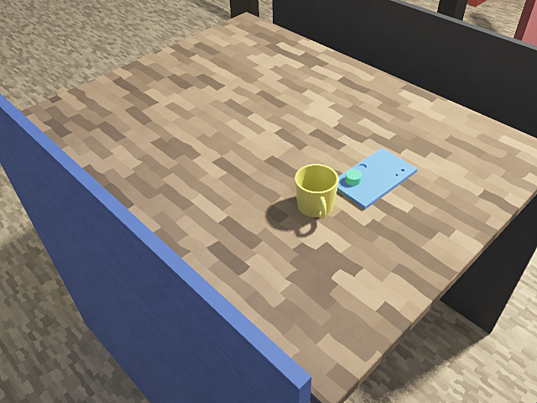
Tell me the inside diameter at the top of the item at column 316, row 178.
Around 0.078 metres
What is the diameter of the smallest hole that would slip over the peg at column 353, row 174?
Around 0.033 metres
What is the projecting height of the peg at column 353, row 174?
Around 0.018 metres
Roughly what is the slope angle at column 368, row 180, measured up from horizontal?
Around 0°
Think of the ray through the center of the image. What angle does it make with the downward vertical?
Around 45°
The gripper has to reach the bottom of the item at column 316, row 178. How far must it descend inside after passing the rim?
Around 0.071 metres
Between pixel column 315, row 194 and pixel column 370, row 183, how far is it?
Around 0.166 metres
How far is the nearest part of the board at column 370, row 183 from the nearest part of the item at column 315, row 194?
Around 0.024 metres
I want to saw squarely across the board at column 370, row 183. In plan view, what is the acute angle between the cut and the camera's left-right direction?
Around 51°
